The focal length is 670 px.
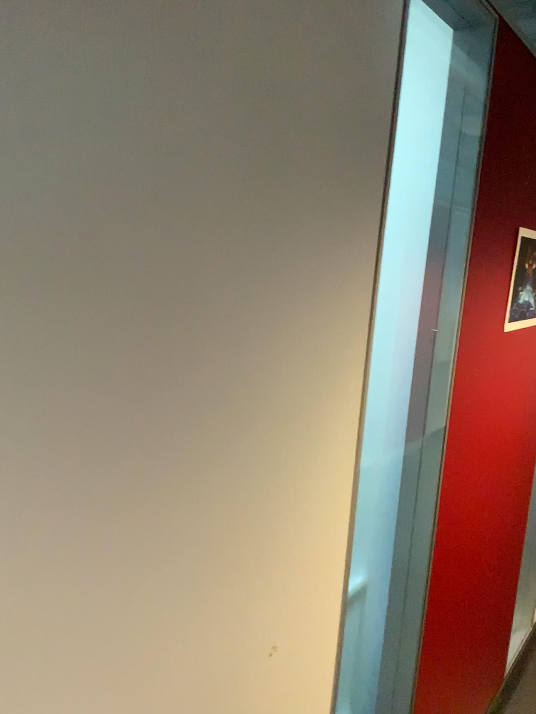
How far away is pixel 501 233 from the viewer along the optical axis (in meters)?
1.64

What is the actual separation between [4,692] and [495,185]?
4.80ft

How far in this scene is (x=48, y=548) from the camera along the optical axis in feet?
1.99

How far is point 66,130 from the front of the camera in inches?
21.7

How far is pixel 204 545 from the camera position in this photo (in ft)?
2.67

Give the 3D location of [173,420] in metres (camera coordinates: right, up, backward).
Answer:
(-0.10, -0.07, -0.73)

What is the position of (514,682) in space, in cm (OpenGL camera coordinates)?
(97, -129, -267)

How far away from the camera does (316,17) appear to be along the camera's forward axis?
0.84 meters

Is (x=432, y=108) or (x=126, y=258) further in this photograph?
(x=432, y=108)

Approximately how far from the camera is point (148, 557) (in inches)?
28.7

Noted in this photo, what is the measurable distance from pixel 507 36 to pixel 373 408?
0.91 m

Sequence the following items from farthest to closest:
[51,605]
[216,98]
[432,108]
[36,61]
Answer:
[432,108] → [216,98] → [51,605] → [36,61]

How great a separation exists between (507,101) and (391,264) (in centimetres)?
49

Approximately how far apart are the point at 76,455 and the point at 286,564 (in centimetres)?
48

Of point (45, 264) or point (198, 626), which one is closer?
point (45, 264)

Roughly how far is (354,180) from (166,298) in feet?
1.42

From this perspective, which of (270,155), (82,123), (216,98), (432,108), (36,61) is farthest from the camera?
(432,108)

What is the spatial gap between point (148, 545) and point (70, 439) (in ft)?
0.60

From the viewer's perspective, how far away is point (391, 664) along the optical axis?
1.63 m

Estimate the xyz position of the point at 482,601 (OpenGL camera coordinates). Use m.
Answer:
(0.69, -0.79, -2.17)

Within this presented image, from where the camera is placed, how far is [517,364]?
184 centimetres

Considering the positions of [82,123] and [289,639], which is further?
[289,639]

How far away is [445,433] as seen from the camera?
5.18ft
